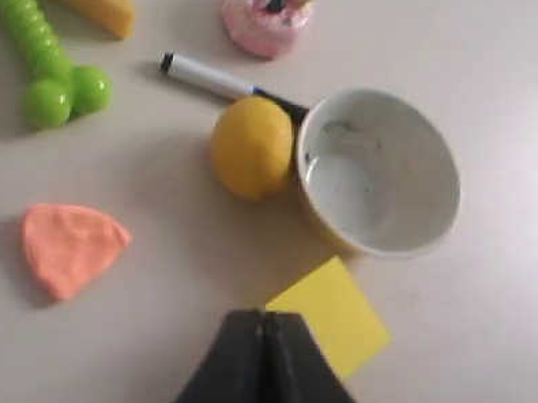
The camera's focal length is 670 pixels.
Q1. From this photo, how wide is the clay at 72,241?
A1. 5.8 cm

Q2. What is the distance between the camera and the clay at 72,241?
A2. 41.1 cm

